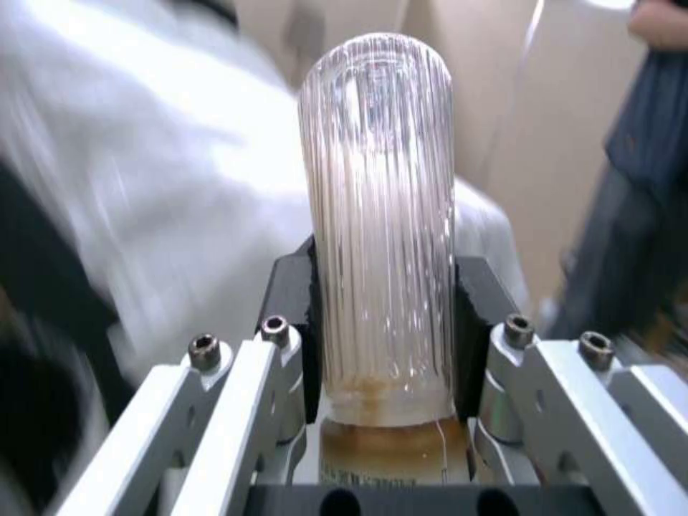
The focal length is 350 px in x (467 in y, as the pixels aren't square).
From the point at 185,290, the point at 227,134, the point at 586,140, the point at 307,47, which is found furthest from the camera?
the point at 586,140

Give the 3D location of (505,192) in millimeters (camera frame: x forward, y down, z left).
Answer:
(3148, -426, -1457)

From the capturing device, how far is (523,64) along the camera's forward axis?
3.053 m

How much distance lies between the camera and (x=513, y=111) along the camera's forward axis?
3.102 meters

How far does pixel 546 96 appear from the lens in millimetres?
2977

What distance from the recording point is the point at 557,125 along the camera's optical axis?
2945 millimetres

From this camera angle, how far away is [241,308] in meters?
0.276

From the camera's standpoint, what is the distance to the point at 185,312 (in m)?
0.278

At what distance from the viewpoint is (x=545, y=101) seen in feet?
9.797

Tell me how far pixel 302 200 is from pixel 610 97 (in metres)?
3.403

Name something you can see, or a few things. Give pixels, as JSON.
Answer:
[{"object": "bottle", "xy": [380, 216]}]

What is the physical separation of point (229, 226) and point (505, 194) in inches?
129.01

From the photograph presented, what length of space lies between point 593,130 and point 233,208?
3387 millimetres

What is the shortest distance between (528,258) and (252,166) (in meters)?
3.222

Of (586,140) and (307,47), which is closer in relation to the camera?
(307,47)

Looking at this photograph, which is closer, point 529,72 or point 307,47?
point 307,47

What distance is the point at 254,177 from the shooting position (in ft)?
1.023

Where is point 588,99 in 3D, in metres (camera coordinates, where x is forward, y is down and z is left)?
(2.841, -0.955, -1.997)
